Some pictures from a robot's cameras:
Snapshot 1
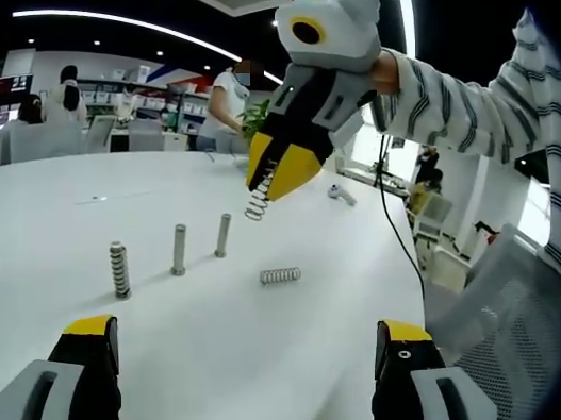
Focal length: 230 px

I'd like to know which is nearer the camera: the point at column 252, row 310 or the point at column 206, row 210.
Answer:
point at column 252, row 310
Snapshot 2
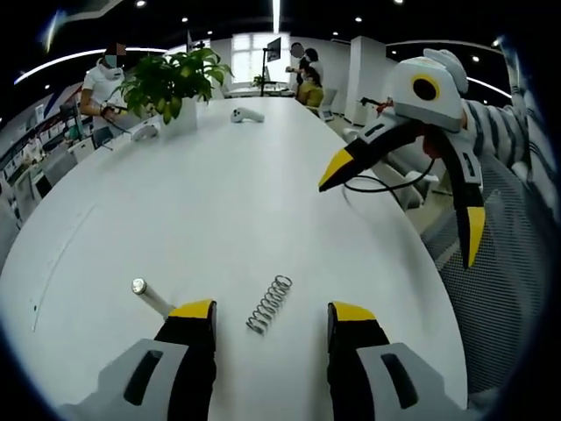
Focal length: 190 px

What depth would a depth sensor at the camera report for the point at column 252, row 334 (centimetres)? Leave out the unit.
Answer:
12.5
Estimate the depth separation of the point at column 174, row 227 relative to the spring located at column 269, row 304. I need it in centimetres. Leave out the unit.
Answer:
6.4
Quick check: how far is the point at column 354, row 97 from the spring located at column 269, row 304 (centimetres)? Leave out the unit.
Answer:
470.1
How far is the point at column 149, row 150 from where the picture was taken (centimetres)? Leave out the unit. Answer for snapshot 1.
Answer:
211.0
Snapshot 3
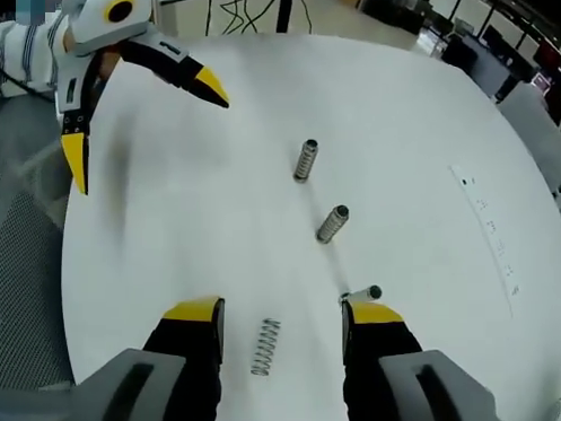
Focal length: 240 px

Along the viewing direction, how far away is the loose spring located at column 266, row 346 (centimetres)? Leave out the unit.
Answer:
18.5
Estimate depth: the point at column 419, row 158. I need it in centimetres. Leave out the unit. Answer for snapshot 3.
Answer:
32.1
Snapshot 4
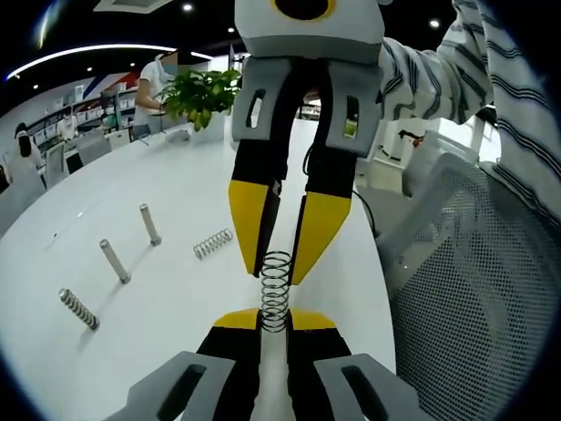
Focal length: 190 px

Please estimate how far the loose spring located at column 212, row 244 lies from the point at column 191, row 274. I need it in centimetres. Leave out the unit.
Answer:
4.7
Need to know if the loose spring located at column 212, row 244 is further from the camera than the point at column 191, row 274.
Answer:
yes
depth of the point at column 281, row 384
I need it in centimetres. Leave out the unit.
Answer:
10.2
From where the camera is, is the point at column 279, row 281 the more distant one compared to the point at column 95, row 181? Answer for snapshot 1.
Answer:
no
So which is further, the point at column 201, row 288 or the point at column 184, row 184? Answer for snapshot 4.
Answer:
point at column 184, row 184
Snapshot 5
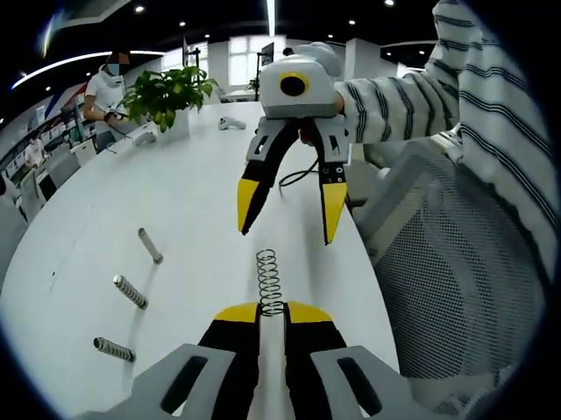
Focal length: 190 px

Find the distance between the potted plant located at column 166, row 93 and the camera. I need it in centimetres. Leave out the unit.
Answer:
45.4
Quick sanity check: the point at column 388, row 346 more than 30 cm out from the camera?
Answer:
no
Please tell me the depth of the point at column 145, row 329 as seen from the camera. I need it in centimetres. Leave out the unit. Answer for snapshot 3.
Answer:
17.3
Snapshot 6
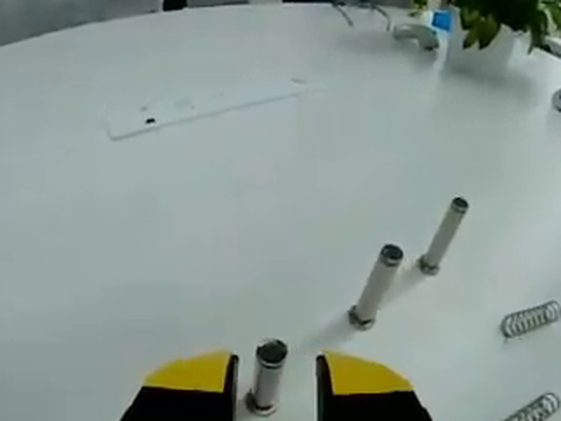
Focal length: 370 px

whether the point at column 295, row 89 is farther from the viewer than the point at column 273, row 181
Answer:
yes
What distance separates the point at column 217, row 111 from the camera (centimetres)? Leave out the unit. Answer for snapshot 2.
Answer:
85.6
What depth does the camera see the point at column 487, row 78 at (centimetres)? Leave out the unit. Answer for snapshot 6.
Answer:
66.3
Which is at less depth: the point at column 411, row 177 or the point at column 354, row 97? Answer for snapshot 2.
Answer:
point at column 411, row 177
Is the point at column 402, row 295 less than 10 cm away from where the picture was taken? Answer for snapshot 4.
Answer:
no
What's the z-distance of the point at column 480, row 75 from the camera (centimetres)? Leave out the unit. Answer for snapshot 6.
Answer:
65.3
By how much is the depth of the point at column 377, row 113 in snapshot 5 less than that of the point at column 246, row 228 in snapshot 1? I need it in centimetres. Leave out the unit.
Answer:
17.6
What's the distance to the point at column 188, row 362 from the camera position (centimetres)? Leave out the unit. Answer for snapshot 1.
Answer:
13.1
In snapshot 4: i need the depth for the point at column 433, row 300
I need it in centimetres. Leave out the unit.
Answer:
15.0
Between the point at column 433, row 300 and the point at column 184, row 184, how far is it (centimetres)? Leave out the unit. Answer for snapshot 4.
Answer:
46.9
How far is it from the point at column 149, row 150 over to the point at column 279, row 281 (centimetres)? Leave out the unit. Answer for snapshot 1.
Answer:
244.1
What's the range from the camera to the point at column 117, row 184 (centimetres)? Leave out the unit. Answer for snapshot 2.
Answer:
29.9
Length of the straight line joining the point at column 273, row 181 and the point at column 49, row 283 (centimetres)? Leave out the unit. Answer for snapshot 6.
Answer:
19.2
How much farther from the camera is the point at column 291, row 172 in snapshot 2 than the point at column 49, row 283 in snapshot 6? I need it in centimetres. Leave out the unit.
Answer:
11.4
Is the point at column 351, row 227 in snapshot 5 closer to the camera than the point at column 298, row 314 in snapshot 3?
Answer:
no
